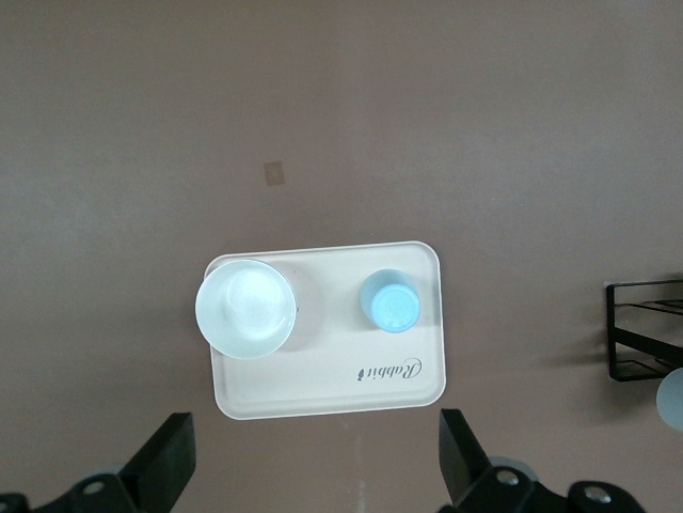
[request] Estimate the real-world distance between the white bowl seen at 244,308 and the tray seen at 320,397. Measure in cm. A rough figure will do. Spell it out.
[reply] Sixteen centimetres
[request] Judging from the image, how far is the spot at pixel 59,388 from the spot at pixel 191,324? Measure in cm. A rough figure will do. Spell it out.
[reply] Twenty centimetres
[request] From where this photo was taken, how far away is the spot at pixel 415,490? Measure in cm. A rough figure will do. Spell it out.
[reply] Fifty-seven centimetres
